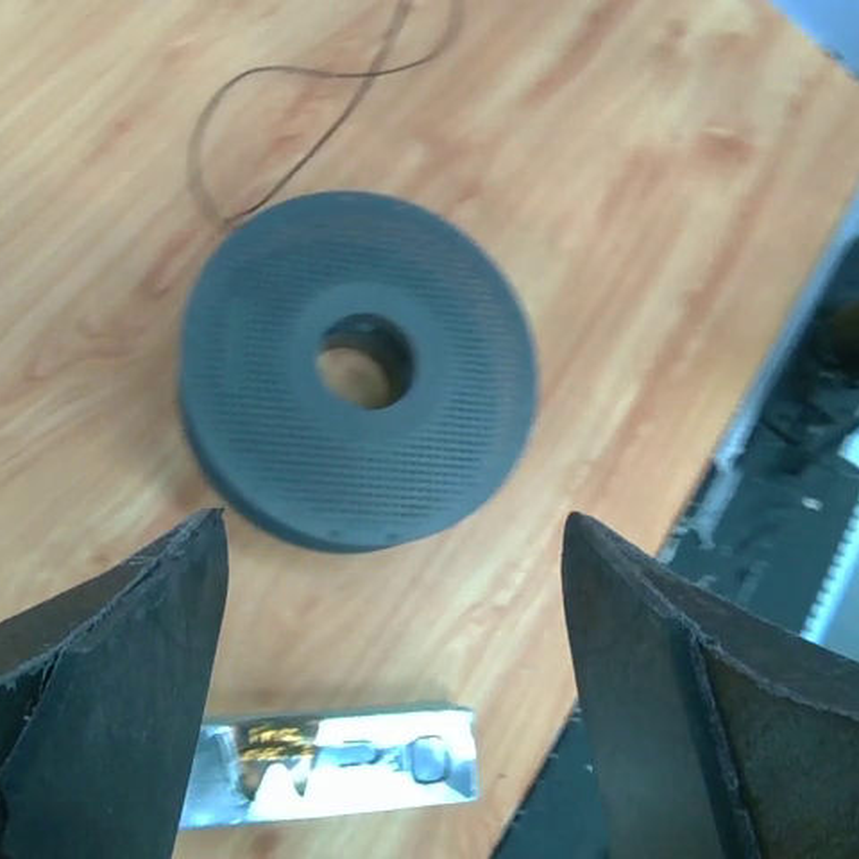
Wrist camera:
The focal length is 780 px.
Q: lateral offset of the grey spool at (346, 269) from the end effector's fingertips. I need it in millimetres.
29mm to the left, more or less.

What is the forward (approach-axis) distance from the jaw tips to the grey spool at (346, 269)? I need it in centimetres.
25.9cm forward.

